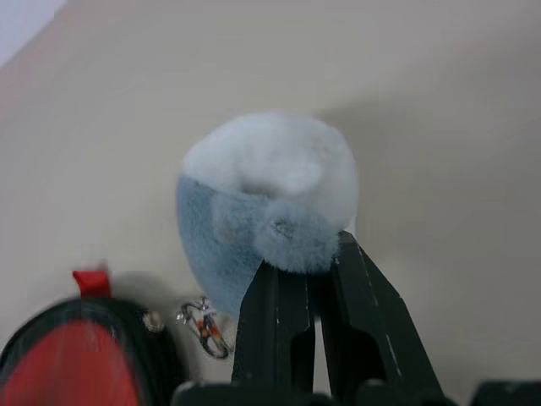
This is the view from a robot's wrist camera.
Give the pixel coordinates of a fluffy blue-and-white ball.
(262, 190)
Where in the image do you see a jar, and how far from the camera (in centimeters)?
jar not found
